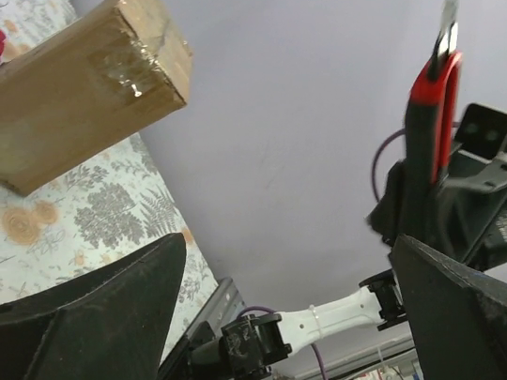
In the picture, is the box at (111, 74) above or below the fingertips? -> Above.
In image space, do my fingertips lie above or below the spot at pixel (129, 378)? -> Above.
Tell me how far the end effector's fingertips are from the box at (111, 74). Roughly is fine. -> 28 cm.
